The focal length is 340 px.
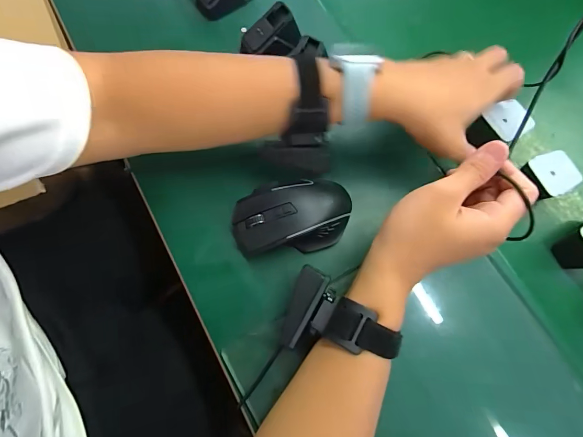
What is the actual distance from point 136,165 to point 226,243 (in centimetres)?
13.4

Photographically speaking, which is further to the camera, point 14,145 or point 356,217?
point 356,217

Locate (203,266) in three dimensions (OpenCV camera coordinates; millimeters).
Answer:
(-90, 49, 350)

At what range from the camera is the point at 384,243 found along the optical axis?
27.2 cm

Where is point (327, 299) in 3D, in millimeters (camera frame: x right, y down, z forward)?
(31, 70, 293)

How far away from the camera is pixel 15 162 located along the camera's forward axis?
0.233m

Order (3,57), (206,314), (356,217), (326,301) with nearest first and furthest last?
1. (3,57)
2. (326,301)
3. (206,314)
4. (356,217)

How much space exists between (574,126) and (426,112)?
327 millimetres

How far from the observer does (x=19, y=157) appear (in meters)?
0.231

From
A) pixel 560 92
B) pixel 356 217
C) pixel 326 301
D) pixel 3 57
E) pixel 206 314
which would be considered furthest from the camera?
pixel 560 92

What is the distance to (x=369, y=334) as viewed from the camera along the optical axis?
25.5 centimetres

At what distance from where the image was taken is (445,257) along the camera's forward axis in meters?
0.268

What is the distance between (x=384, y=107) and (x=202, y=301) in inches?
9.78

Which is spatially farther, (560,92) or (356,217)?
(560,92)

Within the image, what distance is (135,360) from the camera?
0.461 meters

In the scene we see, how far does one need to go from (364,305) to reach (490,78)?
24.1 centimetres

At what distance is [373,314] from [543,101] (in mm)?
426

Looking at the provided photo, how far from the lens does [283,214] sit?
32.3cm

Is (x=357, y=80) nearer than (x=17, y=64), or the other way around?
(x=17, y=64)

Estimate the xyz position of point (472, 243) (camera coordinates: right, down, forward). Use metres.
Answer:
(0.136, 0.019, 0.257)

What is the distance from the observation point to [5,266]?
40.8 centimetres

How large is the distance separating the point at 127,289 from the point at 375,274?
0.396 meters

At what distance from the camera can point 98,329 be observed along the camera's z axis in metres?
0.470
